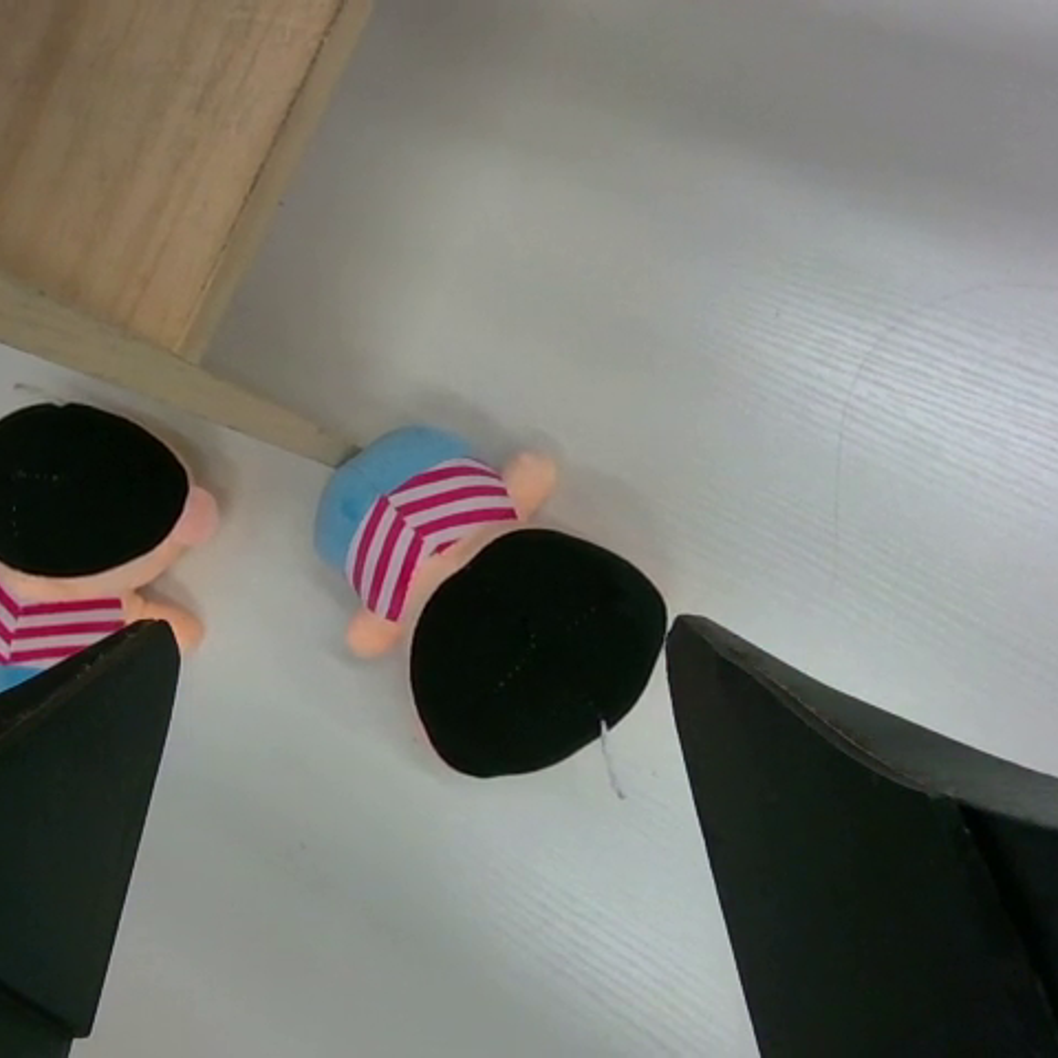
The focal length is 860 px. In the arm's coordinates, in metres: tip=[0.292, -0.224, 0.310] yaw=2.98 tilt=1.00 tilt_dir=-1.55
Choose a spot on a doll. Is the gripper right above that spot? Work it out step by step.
Doll: at (536, 629)
Going straight down, the gripper lands at: (561, 631)
Error right in the picture ≈ -0.009 m
Error up in the picture ≈ 0.001 m
Picture right, in the arm's axes = (cos(yaw), sin(yaw)) = (cos(2.98), sin(2.98)) = (-0.987, 0.161)
Picture up, in the arm's axes = (-sin(yaw), cos(yaw)) = (-0.161, -0.987)
Move = error right × picture right + error up × picture up = -0.009 × (-0.987, 0.161) + 0.001 × (-0.161, -0.987) = (0.009, -0.002) m
Target = tip + move = (0.292, -0.224) + (0.009, -0.002) = (0.301, -0.226) m
Distance to move = √(0.009² + (-0.002)²) = 0.009 m
Lined up (within 0.02 m)? 0.009 < 0.02, so yes
